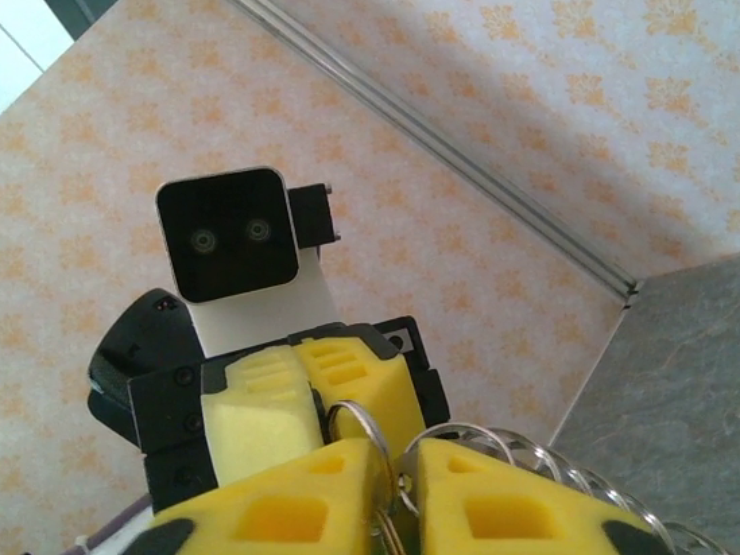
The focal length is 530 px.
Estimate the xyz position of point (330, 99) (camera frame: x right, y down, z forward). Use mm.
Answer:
(-63, -291, 856)

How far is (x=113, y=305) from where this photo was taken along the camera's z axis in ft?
2.539

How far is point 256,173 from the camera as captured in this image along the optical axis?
18.3 centimetres

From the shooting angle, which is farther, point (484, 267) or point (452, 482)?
point (484, 267)

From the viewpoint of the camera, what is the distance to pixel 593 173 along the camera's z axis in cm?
69.2

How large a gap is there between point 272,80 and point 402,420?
81.7 cm

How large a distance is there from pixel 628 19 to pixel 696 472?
1.415 ft

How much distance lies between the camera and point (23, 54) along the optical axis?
7.265ft

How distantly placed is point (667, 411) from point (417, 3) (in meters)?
0.561

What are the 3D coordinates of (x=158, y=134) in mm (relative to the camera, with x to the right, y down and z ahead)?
(-323, -220, 815)

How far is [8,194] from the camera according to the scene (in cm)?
77.6

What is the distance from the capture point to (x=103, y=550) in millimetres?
328

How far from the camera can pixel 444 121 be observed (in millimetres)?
819

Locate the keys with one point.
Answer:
(395, 552)

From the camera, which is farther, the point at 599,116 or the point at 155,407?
the point at 599,116

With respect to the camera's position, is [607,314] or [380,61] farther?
[607,314]

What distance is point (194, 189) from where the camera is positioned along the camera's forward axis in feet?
0.581

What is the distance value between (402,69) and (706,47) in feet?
1.393

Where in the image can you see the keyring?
(364,420)
